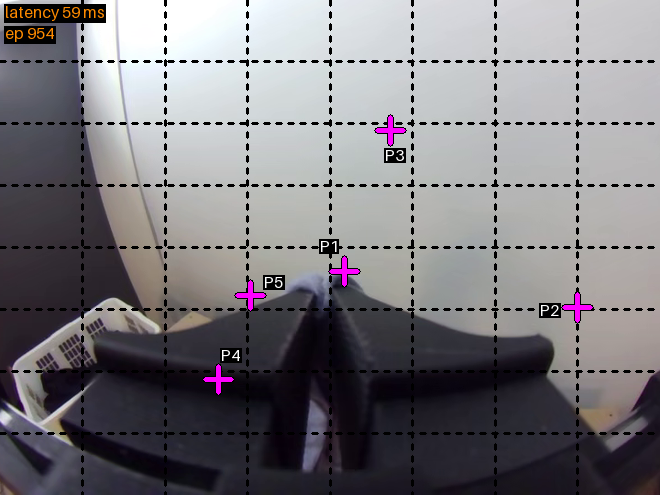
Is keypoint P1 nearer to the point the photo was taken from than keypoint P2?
Nope.
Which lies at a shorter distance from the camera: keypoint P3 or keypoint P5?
keypoint P3
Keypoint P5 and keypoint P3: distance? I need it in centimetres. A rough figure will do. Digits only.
65
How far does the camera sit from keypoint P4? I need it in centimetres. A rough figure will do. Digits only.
4
